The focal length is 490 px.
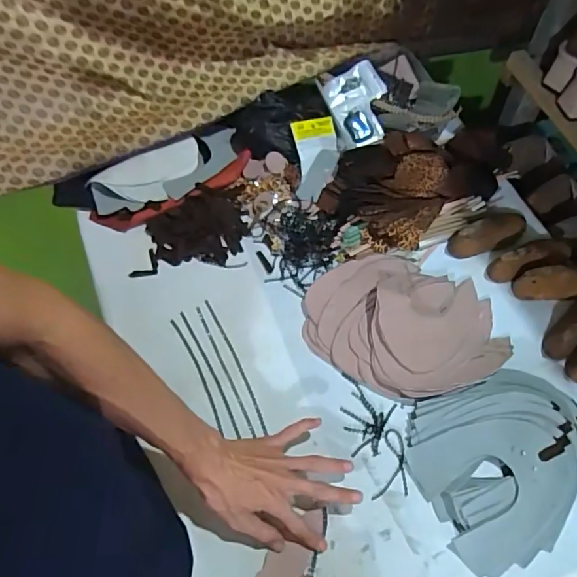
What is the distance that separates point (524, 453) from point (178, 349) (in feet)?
1.539

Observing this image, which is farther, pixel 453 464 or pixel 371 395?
pixel 371 395

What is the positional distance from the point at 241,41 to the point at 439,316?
592mm

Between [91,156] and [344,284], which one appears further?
[91,156]

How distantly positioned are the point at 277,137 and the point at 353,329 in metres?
0.340

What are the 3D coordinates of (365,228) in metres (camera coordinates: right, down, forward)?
(0.121, -0.091, 0.730)

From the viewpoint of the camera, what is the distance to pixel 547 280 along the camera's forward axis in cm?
67.5

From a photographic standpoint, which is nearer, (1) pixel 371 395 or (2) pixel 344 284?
(1) pixel 371 395

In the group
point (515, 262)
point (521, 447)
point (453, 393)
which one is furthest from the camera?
point (515, 262)

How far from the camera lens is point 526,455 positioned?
1.808ft

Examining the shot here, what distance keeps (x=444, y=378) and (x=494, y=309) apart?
0.503 feet

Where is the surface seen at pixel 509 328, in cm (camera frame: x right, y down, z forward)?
(32.7, 5.9, 68.7)

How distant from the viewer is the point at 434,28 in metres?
0.957

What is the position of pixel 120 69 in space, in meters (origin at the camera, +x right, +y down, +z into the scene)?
(-0.272, -0.365, 0.824)

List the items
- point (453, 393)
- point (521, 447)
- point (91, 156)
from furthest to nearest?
point (91, 156) → point (453, 393) → point (521, 447)

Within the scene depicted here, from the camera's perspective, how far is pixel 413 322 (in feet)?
2.205

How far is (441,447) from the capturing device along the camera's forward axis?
598 mm

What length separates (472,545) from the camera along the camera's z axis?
0.558m

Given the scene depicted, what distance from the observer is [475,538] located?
55.9 cm

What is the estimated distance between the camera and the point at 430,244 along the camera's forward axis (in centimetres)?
75.8

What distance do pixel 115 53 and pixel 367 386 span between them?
66.0 centimetres

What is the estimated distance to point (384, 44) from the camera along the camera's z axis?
2.984ft

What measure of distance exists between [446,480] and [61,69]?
2.688 feet
